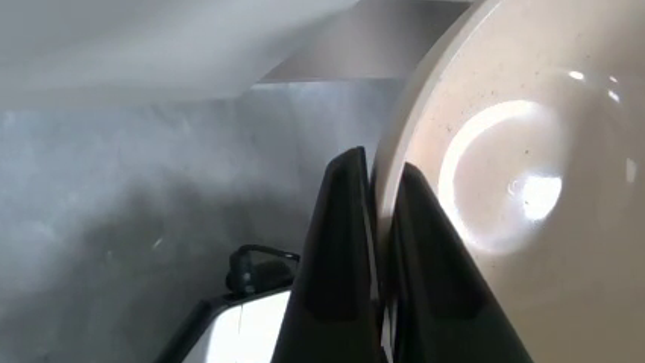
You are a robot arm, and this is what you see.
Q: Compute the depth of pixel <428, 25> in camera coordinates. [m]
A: Estimated at 0.776 metres.
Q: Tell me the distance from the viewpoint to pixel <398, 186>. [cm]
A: I'd say 9.9 centimetres.
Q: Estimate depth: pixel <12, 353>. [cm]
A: Depth: 63.3 centimetres.
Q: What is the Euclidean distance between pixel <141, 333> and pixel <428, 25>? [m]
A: approx 0.631 metres
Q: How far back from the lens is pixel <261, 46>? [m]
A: Maybe 0.432 metres.
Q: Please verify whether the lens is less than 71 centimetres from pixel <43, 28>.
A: yes
